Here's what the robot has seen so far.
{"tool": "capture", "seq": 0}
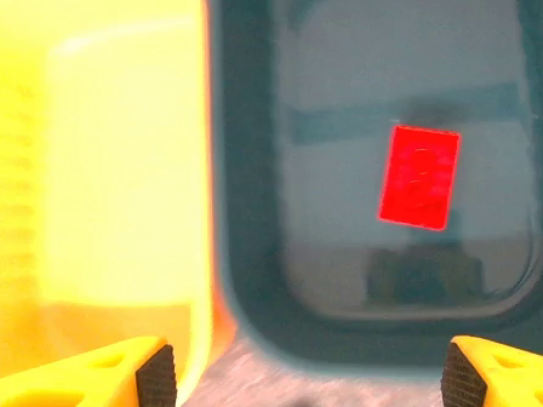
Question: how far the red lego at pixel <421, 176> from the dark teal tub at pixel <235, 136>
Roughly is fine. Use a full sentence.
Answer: Going straight from the red lego at pixel <421, 176> to the dark teal tub at pixel <235, 136> covers 9cm.

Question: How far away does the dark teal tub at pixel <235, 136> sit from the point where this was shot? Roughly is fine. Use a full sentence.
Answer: In this image, the depth of the dark teal tub at pixel <235, 136> is roughly 23cm.

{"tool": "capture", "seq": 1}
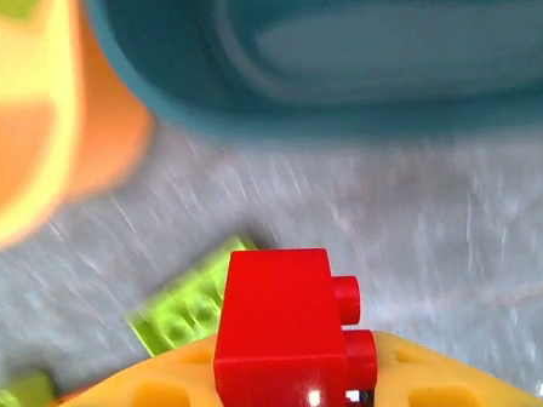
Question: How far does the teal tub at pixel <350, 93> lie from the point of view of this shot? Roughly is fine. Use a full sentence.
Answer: In this image, the depth of the teal tub at pixel <350, 93> is roughly 17cm.

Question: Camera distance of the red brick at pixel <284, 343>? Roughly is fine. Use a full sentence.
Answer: The distance between the lens and the red brick at pixel <284, 343> is 7cm.

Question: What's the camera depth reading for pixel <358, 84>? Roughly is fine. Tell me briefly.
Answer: The camera is separated from pixel <358, 84> by 17cm.

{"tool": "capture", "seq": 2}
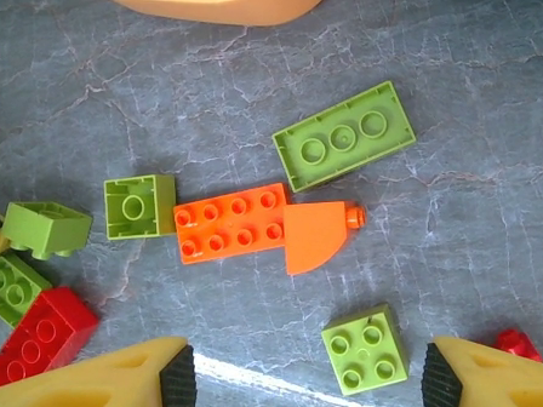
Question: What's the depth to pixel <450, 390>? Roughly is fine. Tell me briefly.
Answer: The range from the camera to pixel <450, 390> is 8cm.

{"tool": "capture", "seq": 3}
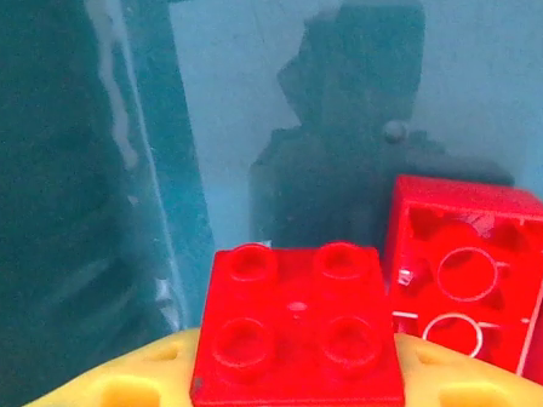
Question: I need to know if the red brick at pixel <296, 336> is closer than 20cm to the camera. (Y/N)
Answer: Y

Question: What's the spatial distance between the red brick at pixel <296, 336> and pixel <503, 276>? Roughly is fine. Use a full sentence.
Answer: The Euclidean distance from the red brick at pixel <296, 336> to pixel <503, 276> measures 5cm.

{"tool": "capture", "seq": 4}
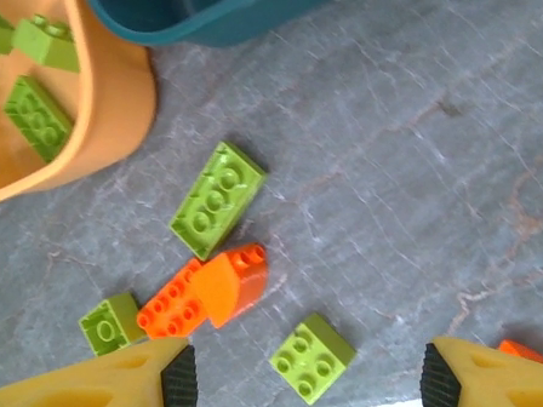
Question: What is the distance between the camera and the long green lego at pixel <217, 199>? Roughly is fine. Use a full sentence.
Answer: The long green lego at pixel <217, 199> has a depth from the camera of 28cm.

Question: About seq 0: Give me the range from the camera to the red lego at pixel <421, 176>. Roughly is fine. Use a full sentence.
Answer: From the look of it, the red lego at pixel <421, 176> is 23cm from the camera.

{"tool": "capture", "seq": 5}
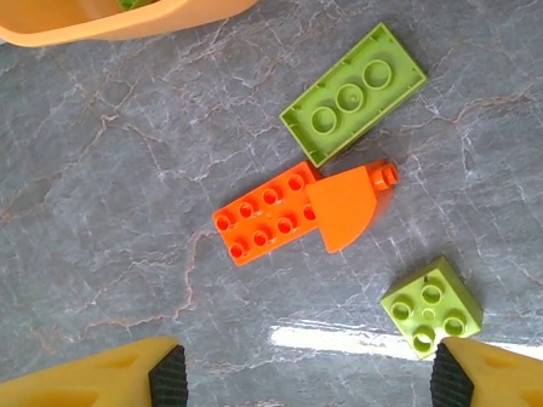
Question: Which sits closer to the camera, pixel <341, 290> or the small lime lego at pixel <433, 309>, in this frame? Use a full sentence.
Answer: Out of pixel <341, 290> and the small lime lego at pixel <433, 309>, closest to the camera is the small lime lego at pixel <433, 309>.

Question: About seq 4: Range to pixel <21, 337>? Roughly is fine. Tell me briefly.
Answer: Pixel <21, 337> lies at roughly 39cm from the camera.

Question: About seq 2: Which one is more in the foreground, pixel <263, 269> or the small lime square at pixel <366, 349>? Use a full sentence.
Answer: When pixel <263, 269> and the small lime square at pixel <366, 349> are compared by distance to the camera, the closer is the small lime square at pixel <366, 349>.

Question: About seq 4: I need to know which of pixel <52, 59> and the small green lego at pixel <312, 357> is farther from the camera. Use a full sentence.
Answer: Comparing how far pixel <52, 59> and the small green lego at pixel <312, 357> are from the camera, the farther is pixel <52, 59>.

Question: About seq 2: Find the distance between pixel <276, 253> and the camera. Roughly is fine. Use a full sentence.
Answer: Seen from the camera, pixel <276, 253> lies at a depth of 25cm.

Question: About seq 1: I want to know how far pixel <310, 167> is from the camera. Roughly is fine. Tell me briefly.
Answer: The z-distance from the camera to pixel <310, 167> is 19cm.

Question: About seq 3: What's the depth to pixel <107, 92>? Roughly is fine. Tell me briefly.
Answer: Pixel <107, 92> has a depth from the camera of 12cm.

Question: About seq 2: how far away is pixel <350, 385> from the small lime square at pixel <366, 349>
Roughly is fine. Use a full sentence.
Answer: A straight line from the small lime square at pixel <366, 349> to pixel <350, 385> would be 2cm long.

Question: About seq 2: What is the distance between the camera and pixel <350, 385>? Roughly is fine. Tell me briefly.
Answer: Along the camera's viewing axis, pixel <350, 385> is 22cm out.

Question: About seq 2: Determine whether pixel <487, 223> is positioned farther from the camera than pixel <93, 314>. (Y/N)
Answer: N

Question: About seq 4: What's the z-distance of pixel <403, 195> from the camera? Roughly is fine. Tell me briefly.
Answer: Pixel <403, 195> sits 23cm from the camera.

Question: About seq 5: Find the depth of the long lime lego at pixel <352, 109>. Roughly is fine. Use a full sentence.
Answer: The long lime lego at pixel <352, 109> has a depth from the camera of 21cm.

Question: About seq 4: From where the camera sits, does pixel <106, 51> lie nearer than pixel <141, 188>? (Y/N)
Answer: Y

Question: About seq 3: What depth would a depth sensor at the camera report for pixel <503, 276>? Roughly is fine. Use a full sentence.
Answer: Seen from the camera, pixel <503, 276> lies at a depth of 10cm.

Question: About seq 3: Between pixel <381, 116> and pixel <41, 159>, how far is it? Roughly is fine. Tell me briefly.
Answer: The 3D distance between pixel <41, 159> and pixel <381, 116> comes to 8cm.

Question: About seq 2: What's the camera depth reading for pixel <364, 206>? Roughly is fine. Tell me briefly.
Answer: Pixel <364, 206> is at a depth of 23cm.

